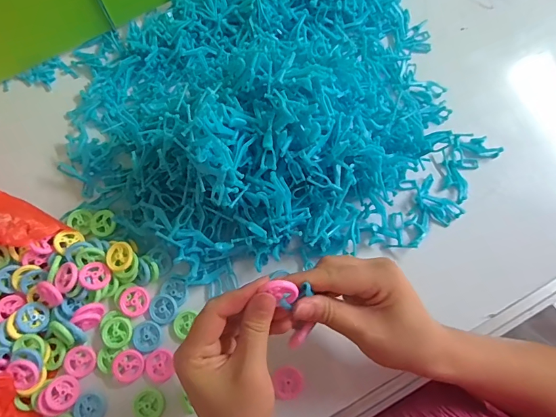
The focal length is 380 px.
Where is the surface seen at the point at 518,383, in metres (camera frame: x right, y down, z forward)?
(0.198, 0.145, 0.329)

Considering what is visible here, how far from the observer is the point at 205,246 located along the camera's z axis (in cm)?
38.4

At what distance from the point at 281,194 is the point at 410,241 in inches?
6.10

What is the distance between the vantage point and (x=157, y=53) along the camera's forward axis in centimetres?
45.9

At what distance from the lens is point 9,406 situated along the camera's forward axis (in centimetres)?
33.8

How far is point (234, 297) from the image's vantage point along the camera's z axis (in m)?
0.270

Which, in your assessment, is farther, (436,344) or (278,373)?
(278,373)

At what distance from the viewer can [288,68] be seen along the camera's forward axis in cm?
36.2

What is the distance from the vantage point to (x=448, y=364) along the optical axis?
0.308 meters

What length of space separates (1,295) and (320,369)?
337 mm

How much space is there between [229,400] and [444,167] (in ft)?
1.121

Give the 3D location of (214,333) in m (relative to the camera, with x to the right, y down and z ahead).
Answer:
(-0.046, 0.089, 0.270)

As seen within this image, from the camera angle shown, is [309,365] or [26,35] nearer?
[309,365]

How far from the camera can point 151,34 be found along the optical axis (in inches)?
18.26

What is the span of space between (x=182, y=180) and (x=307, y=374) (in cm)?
23.6

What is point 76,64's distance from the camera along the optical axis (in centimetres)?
46.6

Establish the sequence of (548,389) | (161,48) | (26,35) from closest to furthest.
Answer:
(548,389) → (161,48) → (26,35)

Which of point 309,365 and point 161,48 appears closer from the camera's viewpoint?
point 309,365

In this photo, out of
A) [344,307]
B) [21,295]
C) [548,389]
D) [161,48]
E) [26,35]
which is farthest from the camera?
[26,35]

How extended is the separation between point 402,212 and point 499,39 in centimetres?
28.5

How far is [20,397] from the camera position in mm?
349

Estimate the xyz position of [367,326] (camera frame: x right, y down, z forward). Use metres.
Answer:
(0.066, 0.087, 0.287)

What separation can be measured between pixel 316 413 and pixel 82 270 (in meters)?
0.270
